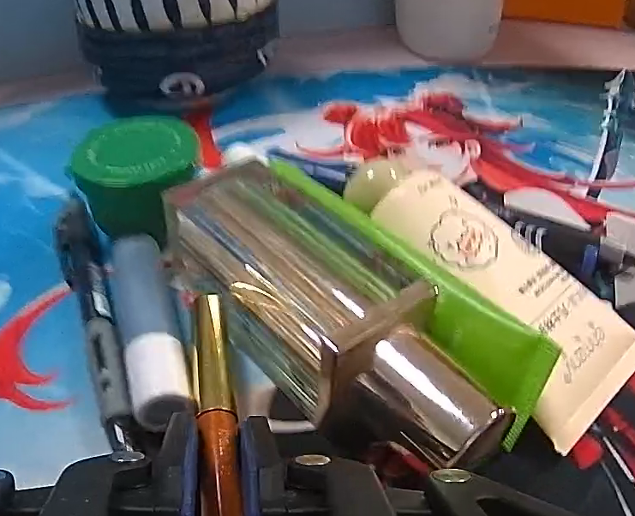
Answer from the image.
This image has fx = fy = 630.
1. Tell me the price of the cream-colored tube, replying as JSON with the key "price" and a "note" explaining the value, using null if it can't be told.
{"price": null, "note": "The price can't be told from the photo."}
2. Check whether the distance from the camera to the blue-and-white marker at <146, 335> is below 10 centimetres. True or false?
False.
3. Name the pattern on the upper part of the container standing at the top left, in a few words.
Dark and white stripes
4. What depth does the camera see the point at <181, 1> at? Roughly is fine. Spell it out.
Twenty-eight centimetres.
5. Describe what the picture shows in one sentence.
A cluttered group of tubes, pens, a green container and a clear bottle with a shiny cap lies on a colorful illustrated surface, with dark gripper parts at the bottom edge.
